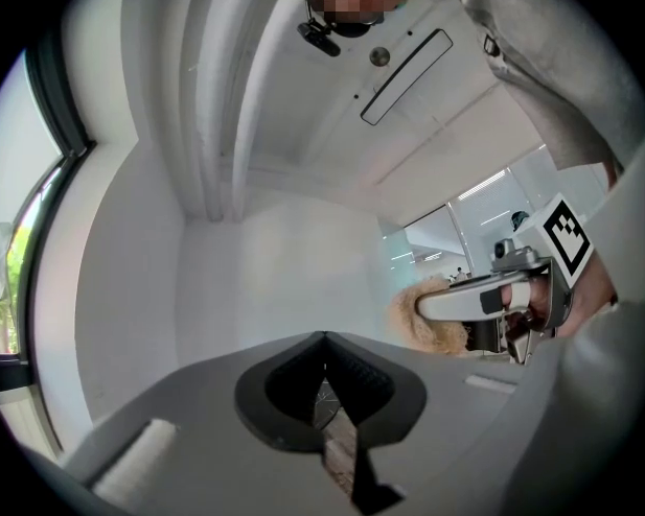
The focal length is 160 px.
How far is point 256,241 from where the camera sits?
1511mm

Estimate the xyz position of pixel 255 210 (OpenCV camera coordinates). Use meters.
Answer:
(-0.737, -0.523, 1.615)

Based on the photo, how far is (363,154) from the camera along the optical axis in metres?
2.253

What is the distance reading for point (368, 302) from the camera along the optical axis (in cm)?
190.6

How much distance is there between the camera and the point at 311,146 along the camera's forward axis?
2.113 m

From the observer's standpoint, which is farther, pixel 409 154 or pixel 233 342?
pixel 409 154

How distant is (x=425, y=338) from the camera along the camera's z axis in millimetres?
117

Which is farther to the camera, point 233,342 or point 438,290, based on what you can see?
point 233,342

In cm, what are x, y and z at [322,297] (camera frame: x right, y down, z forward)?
(0.0, 41.7, 164.1)

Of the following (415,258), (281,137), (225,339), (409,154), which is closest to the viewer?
(225,339)

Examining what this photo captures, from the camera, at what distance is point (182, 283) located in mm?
1088

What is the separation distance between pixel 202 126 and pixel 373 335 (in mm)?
2412

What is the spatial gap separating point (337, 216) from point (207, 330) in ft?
6.420

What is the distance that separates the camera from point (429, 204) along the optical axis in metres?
2.405

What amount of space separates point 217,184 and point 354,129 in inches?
78.94

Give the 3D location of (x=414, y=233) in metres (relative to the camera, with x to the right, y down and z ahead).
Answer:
(1.808, -0.478, 2.818)

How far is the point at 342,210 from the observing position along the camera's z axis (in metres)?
2.220

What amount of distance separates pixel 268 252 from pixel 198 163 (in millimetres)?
979

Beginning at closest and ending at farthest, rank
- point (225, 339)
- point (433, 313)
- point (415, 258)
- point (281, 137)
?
point (433, 313) → point (225, 339) → point (281, 137) → point (415, 258)

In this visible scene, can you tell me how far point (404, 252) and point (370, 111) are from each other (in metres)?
2.214

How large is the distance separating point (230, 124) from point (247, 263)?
1853mm

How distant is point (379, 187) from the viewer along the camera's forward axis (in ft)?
9.158

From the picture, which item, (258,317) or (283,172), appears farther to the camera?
(283,172)
